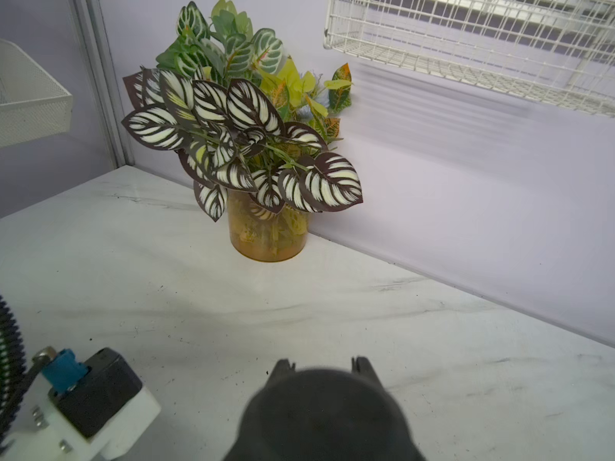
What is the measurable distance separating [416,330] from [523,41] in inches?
15.11

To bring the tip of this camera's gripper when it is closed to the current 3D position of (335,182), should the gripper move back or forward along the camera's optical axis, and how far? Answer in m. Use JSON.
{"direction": "forward", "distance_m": 0.167}

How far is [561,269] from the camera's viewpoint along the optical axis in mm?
425

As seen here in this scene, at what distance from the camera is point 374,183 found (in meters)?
0.469

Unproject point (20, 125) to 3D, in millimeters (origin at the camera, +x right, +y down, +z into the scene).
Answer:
(-360, -123, 341)

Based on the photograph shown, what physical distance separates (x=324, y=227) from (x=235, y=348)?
295 mm

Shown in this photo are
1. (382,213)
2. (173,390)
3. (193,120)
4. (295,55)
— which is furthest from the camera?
(382,213)

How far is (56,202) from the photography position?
0.484 meters

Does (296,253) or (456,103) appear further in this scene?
(296,253)

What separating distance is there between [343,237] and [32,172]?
1.933ft

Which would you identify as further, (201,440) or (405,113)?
(405,113)

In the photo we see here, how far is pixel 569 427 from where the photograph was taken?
32.1 centimetres

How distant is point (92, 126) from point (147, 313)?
440mm

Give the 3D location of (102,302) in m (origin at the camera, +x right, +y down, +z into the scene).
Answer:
(-0.269, 0.087, 0.357)

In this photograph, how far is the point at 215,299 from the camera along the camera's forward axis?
38.4cm

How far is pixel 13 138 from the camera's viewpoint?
344 millimetres

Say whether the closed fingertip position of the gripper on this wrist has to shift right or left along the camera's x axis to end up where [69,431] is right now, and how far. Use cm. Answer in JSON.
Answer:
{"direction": "left", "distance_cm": 12.5}

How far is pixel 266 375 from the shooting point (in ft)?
1.042

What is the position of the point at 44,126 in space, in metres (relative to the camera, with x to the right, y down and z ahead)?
(-0.355, -0.132, 0.366)

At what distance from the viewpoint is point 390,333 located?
38.5 centimetres

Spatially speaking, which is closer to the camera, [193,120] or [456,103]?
[193,120]

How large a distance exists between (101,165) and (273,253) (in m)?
0.465

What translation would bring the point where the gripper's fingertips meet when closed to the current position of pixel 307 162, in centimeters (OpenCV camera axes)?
(-0.5, -11.6, 17.7)

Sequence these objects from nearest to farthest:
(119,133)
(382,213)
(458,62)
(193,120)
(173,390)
(193,120), (173,390), (458,62), (382,213), (119,133)

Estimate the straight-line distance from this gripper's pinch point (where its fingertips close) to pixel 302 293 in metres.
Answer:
0.322

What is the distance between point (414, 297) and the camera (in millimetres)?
443

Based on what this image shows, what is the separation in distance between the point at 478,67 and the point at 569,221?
0.268m
